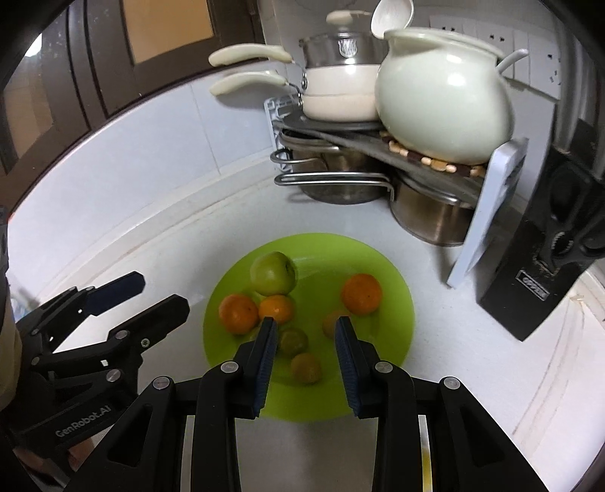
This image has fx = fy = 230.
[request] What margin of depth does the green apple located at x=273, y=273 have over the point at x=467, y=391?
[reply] That's about 17.8 cm.
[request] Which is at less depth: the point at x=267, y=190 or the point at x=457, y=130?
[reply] The point at x=457, y=130.
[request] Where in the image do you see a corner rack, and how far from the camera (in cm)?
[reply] x=377, y=140, 24.1 cm
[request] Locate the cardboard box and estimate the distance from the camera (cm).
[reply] No cardboard box in view, so I can't say.
